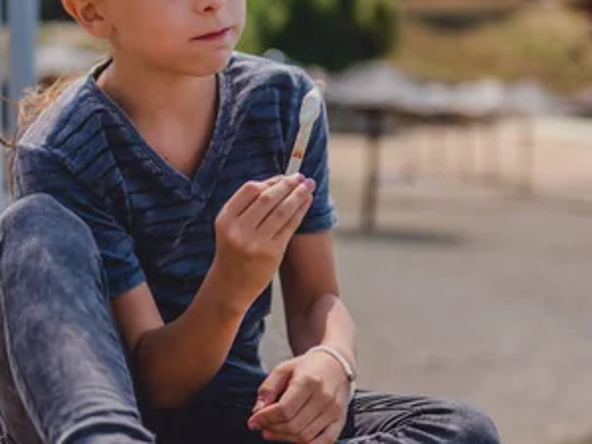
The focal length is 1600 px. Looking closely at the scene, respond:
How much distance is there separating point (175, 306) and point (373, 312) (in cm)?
681

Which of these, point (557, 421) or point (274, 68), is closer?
point (274, 68)

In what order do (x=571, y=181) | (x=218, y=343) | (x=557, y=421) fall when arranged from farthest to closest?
1. (x=571, y=181)
2. (x=557, y=421)
3. (x=218, y=343)

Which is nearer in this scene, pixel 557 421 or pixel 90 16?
pixel 90 16

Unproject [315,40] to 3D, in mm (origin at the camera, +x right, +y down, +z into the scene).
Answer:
(378, -3460, 30542)

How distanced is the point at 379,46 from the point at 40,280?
96.9ft

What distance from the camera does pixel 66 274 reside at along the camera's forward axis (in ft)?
6.91

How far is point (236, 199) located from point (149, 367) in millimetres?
325

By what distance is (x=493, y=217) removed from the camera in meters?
16.6

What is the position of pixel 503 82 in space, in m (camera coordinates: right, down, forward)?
(5.13, -3.44, 39.47)

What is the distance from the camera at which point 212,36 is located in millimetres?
2263

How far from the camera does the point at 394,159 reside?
2709 centimetres

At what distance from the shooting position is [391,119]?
32796 millimetres

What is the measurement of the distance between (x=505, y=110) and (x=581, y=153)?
21.6 ft

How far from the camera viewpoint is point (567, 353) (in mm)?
7881

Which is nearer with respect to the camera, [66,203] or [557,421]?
[66,203]

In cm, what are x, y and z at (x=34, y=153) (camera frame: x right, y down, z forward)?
(-37, -10, 226)

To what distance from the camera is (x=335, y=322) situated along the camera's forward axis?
2384 mm

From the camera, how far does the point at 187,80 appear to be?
2.35 m

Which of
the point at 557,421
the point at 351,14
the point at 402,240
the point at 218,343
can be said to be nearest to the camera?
the point at 218,343

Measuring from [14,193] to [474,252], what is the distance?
35.1ft

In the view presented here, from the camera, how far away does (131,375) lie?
224cm

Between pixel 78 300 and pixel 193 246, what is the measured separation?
0.30 meters
